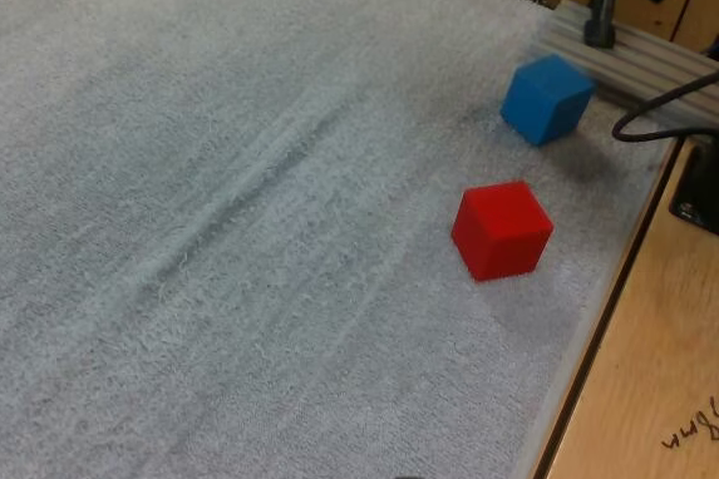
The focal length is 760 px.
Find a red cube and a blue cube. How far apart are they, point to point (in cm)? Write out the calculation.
Red cube: at (502, 227), depth: about 42.8 cm
Blue cube: at (547, 99), depth: about 51.1 cm
Offset across the image: about 9.9 cm
Depth offset = 51.1 - 42.8 = 8.3 cm
Straight-line distance = sqrt(offset across the image^2 + depth offset^2) = sqrt(9.9^2 + 8.3^2) = 12.9 cm
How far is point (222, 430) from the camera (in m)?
0.37
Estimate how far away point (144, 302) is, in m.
0.41
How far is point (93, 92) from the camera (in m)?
0.51
